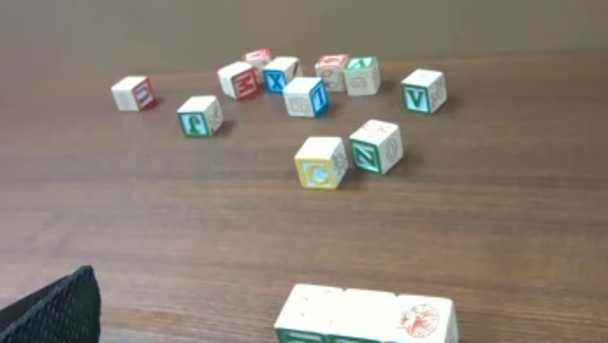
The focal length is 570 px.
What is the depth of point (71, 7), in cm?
74.2
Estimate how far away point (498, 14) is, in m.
0.605
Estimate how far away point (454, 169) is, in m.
0.441
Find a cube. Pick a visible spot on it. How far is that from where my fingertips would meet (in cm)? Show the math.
Where the fingertips would meet: pixel (372, 305), depth ≈ 9.5 cm
Cube: pixel (376, 139), depth ≈ 44.6 cm
Forward = object depth − fingertip depth = 44.6 − 9.5 = 35.1 cm
Right of the fingertips ≈ 0.3 cm
Down from the fingertips ≈ 0.0 cm
Distance = √(forward² + right² + down²) = √(35.1² + 0.3² + 0.0²) = 35.1 cm
